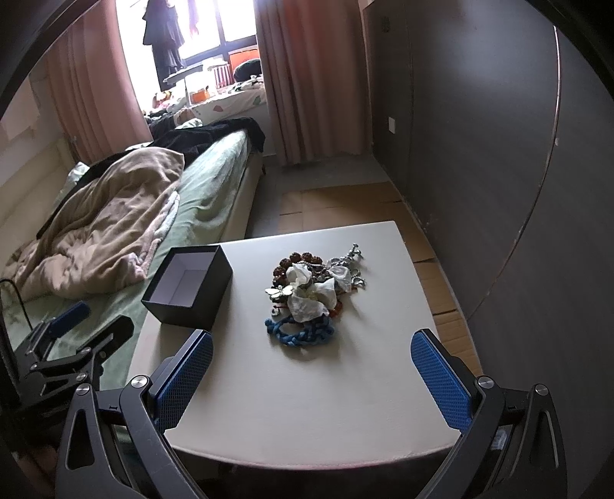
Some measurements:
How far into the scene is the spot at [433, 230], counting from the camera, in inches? around 35.5 in
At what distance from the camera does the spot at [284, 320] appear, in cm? around 28.8 cm
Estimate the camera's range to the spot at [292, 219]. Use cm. around 120.4 cm
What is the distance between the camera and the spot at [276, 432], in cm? around 20.3 cm
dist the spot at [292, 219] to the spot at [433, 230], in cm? around 68.9 cm
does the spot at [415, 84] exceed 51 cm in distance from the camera yes
